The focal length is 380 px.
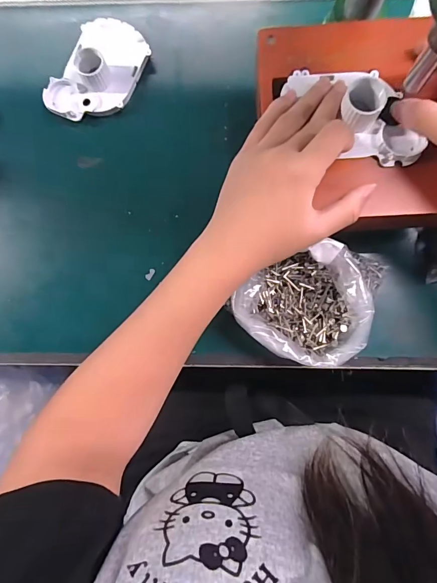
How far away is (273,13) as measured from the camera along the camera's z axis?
0.360 metres

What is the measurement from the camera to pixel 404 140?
27.3 centimetres

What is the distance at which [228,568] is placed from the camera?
211mm

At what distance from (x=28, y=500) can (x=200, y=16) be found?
1.404 ft

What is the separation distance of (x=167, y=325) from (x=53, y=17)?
1.044ft

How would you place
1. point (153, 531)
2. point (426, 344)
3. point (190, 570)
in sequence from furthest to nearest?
1. point (426, 344)
2. point (153, 531)
3. point (190, 570)

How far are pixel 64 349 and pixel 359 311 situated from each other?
26.5 cm

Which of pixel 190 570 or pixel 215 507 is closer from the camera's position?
pixel 190 570

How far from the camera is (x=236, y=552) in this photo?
219 millimetres

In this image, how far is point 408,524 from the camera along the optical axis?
208mm

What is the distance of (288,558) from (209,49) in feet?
1.367

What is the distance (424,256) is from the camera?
348mm

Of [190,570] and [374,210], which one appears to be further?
[374,210]

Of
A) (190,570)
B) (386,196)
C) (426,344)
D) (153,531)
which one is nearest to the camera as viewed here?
(190,570)

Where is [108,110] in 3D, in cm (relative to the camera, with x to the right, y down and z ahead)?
(-10.2, -16.8, 35.1)

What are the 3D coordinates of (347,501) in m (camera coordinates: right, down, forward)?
(0.085, 0.138, 0.248)

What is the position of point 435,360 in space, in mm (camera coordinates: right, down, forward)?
(188, 60, 326)

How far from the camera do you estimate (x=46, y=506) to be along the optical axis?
0.773 feet

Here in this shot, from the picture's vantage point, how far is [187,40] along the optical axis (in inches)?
14.22

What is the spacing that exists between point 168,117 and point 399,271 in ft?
0.864

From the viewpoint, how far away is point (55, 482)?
0.822 feet

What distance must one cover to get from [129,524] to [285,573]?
10.4 centimetres
